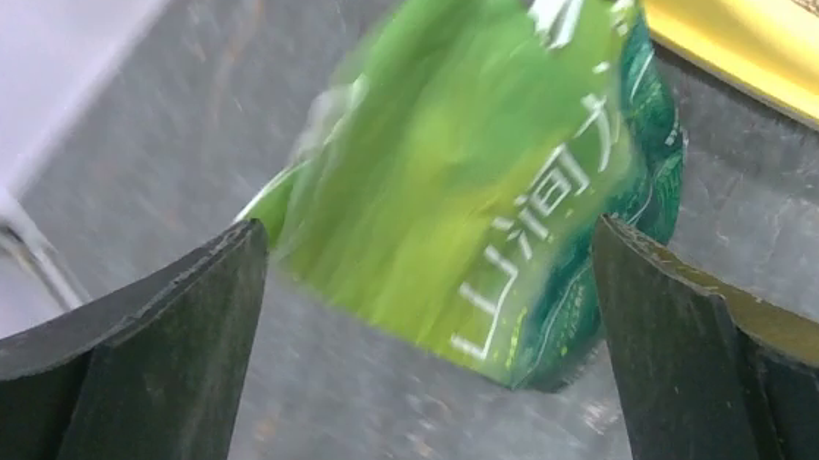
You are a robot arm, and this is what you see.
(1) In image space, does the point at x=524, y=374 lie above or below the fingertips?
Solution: The point at x=524, y=374 appears below the fingertips in the image.
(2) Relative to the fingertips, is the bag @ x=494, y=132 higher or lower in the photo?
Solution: In the photo, the bag @ x=494, y=132 appears higher than the fingertips.
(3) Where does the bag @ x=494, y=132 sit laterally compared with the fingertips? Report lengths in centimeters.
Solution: The left-right offset of the bag @ x=494, y=132 with respect to the end effector is 2 cm right.
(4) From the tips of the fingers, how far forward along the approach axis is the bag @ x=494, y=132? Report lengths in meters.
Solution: The along-axis distance from the fingertips to the bag @ x=494, y=132 works out to 0.07 m.
